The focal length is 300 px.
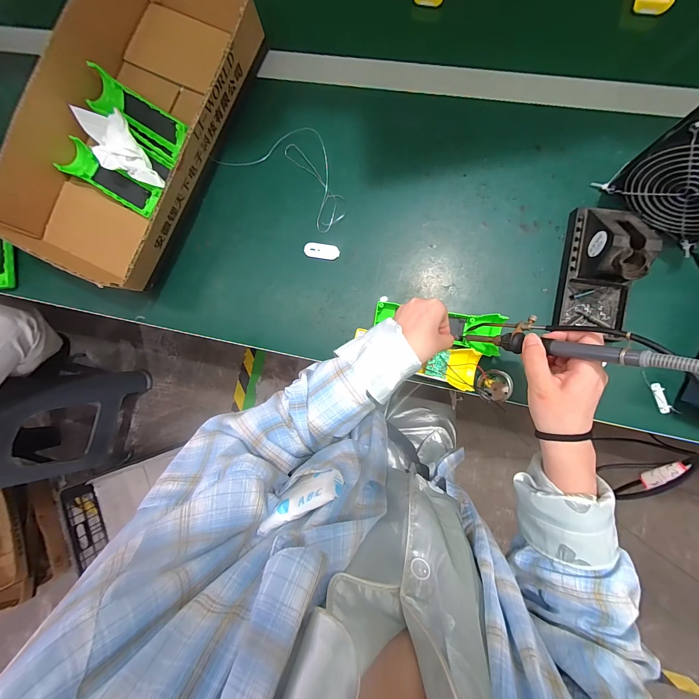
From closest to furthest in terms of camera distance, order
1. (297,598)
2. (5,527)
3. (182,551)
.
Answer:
(297,598), (182,551), (5,527)

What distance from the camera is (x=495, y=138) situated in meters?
0.404

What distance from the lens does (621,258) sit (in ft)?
1.053

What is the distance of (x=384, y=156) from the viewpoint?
0.422m

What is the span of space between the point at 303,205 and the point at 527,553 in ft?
1.642

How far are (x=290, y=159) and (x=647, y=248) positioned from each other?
451 millimetres

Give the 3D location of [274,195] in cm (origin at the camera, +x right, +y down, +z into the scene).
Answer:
(-11.0, -22.4, 43.6)

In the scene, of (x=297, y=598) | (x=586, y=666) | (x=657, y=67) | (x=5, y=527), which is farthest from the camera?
(x=5, y=527)

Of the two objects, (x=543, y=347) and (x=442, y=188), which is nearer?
(x=543, y=347)

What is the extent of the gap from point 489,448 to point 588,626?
0.840 meters

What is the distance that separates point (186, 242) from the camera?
0.454 m

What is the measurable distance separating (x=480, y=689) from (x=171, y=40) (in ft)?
2.724

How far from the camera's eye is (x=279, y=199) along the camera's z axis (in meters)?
0.435

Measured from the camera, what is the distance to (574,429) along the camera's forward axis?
26.8 centimetres

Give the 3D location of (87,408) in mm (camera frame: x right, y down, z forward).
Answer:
(-1075, 244, 1232)

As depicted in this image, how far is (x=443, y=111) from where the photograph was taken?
1.337 ft

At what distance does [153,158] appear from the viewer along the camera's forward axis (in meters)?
0.439

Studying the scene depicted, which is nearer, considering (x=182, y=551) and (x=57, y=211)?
(x=182, y=551)

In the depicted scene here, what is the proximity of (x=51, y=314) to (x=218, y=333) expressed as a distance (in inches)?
37.62

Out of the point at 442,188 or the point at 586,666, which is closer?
the point at 586,666

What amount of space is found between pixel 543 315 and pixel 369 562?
350 mm

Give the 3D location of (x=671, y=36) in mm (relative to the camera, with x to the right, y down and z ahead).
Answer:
(690, -670, 643)

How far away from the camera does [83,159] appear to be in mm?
456
